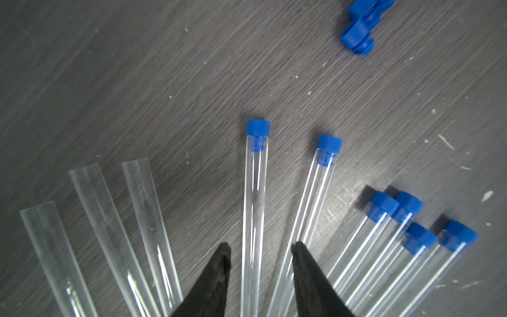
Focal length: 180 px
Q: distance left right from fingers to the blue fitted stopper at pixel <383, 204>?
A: Something like 92 millimetres right.
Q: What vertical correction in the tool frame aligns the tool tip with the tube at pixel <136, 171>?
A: Should be 19 millimetres up.
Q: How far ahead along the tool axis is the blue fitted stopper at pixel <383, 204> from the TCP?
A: Still 36 millimetres.
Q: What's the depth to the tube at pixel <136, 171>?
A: Looks like 131 millimetres.
